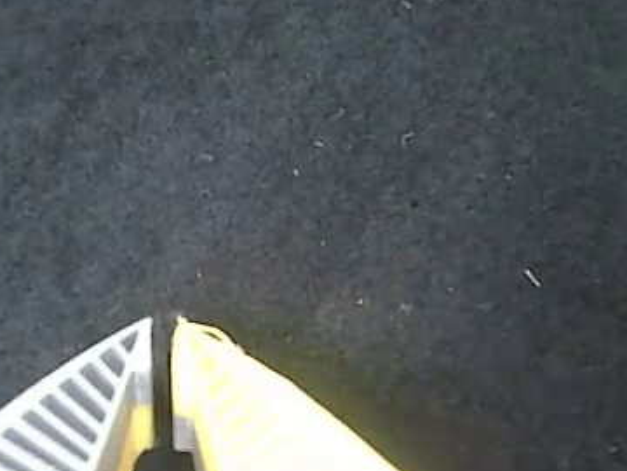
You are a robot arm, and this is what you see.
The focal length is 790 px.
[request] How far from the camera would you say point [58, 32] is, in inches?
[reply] Somewhere near 5.4 inches.
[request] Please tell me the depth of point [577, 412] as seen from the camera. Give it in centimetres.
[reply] Around 14.7 centimetres.
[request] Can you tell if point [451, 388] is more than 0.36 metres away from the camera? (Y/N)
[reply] N.
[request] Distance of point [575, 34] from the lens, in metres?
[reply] About 0.155 metres from the camera.
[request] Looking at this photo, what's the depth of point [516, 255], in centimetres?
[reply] It's about 14.8 centimetres away.
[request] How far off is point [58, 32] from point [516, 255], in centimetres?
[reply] Straight line: 9.1 centimetres.
